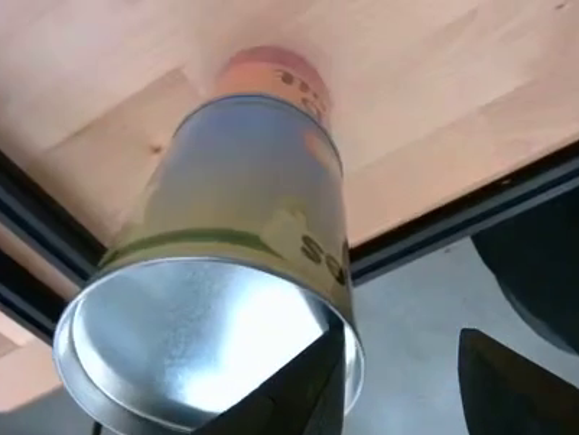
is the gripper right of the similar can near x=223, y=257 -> yes
